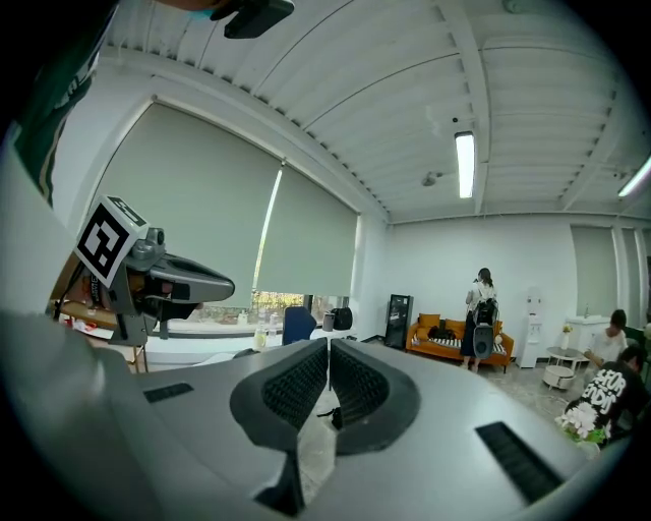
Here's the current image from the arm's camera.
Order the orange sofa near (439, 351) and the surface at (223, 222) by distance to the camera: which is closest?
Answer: the surface at (223, 222)
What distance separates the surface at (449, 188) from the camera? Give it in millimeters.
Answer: 2401 mm
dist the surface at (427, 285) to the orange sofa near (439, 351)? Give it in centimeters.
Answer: 151.4 cm
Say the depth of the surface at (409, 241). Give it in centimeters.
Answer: 367.5 cm
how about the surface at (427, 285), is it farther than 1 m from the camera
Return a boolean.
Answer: true
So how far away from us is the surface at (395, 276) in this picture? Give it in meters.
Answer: 3.755 m
